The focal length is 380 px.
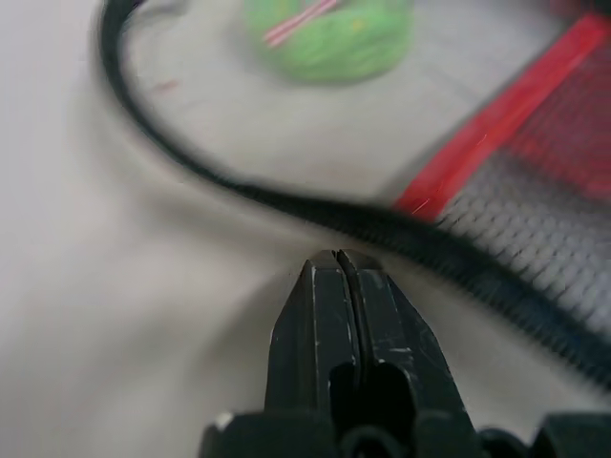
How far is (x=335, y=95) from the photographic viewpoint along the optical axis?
0.13 meters

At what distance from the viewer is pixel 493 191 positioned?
99 mm

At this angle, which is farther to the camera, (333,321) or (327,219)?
(327,219)

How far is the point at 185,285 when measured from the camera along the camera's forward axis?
0.10 m

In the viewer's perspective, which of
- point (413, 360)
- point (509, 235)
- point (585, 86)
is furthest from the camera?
point (585, 86)

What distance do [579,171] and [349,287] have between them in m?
0.08

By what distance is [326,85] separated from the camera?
132 mm

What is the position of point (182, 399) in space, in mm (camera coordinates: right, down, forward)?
(-28, 39, 87)

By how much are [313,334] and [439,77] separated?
113 mm

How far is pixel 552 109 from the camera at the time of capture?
0.11 m

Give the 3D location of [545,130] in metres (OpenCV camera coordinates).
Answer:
(0.070, -0.029, 0.109)

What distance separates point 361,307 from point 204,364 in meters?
0.04

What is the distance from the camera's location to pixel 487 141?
0.347ft

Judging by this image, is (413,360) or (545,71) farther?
(545,71)

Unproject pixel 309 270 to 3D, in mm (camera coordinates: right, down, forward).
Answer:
(1, 8, 77)

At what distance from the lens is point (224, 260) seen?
0.322 feet

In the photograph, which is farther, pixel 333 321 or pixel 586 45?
pixel 586 45

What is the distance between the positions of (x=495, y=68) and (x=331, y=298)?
0.386 feet

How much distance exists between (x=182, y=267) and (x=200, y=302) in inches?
0.45

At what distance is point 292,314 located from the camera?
7.2cm

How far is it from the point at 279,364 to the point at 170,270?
0.05m

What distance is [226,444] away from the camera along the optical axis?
0.159 feet

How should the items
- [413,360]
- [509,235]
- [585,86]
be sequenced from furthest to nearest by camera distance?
[585,86] → [509,235] → [413,360]
